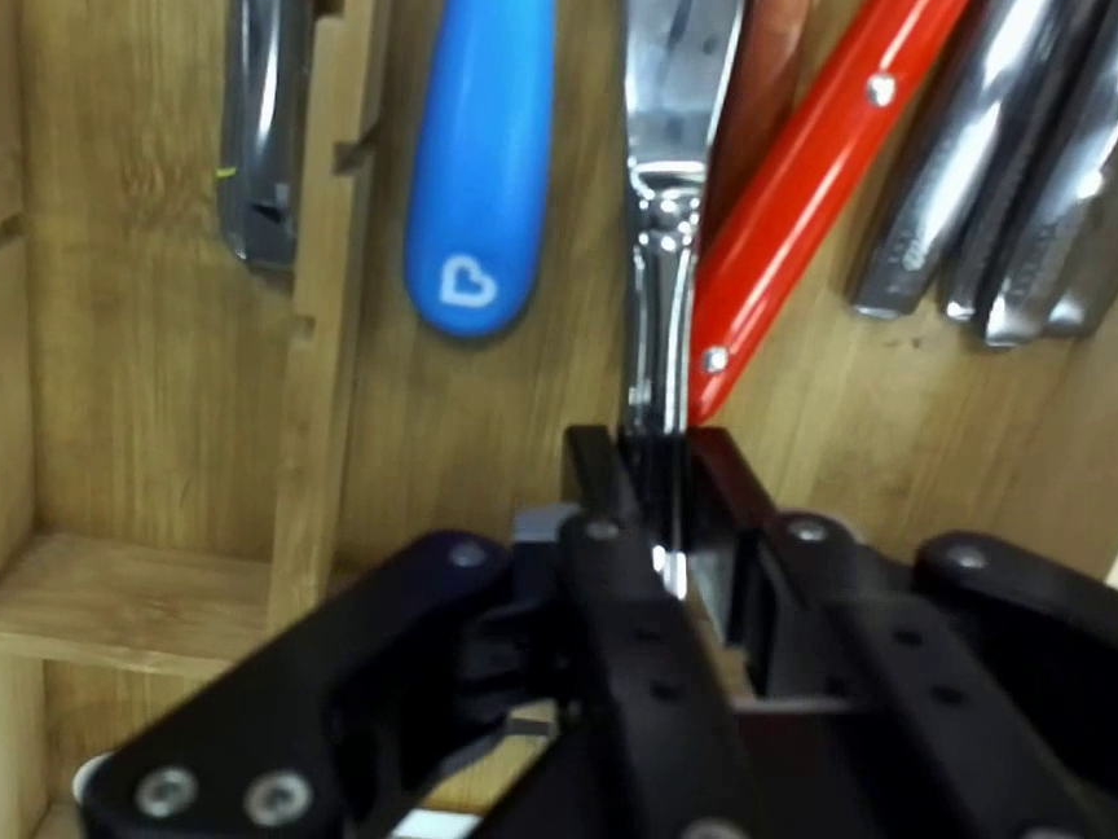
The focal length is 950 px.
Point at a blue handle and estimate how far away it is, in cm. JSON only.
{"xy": [480, 153], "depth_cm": 15.6}
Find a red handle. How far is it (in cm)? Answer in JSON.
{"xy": [814, 184], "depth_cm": 15.6}
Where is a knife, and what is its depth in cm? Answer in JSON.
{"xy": [681, 74], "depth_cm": 14.9}
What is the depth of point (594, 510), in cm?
13.9
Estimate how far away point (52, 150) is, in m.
0.170
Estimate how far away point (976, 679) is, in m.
0.091
